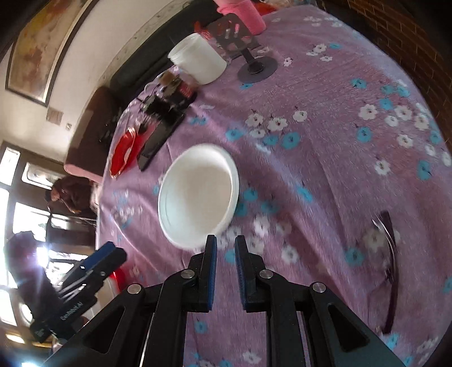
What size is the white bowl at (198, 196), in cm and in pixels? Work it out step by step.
Real size: about 13.1 cm
Edge pixels: (183, 248), (213, 144)
Apparent size = sqrt((213 - 183)^2 + (248 - 144)^2) = 108 px
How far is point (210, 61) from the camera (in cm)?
27.6
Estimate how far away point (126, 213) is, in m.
0.383
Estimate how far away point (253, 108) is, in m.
0.239
